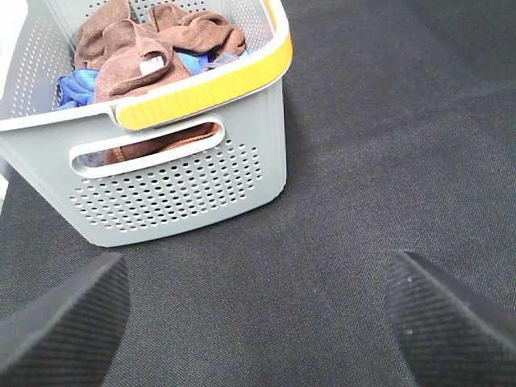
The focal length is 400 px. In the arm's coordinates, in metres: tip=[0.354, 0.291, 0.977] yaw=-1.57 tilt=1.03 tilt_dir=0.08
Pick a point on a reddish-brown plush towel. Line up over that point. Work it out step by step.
Reddish-brown plush towel: pixel (132, 52)
Where the gripper would land: below the image
Gap right in the image ≈ -0.171 m
Gap up in the image ≈ 0.374 m
Image right, in the arm's axes = (cos(yaw), sin(yaw)) = (cos(-1.57), sin(-1.57)) = (0.001, -1.000)
Image up, in the arm's axes = (-sin(yaw), cos(yaw)) = (1.000, 0.001)
Move = gap right × image right + gap up × image up = -0.171 × (0.001, -1.000) + 0.374 × (1.000, 0.001) = (0.374, 0.171) m
New position = tip + move = (0.354, 0.291) + (0.374, 0.171) = (0.728, 0.462) m
Distance to move = √(0.374² + 0.171²) = 0.411 m
Lined up before the move (within 0.02 m)? 0.411 ≥ 0.02, so no
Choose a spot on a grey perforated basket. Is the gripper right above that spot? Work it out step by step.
Grey perforated basket: pixel (178, 189)
Where the gripper would land: below the image
Gap right in the image ≈ -0.092 m
Gap up in the image ≈ 0.167 m
Image right, in the arm's axes = (cos(yaw), sin(yaw)) = (cos(-1.57), sin(-1.57)) = (0.001, -1.000)
Image up, in the arm's axes = (-sin(yaw), cos(yaw)) = (1.000, 0.001)
Move = gap right × image right + gap up × image up = -0.092 × (0.001, -1.000) + 0.167 × (1.000, 0.001) = (0.167, 0.092) m
New position = tip + move = (0.354, 0.291) + (0.167, 0.092) = (0.521, 0.383) m
Distance to move = √(0.167² + 0.092²) = 0.191 m
Lined up (within 0.02 m)? 0.191 ≥ 0.02, so no
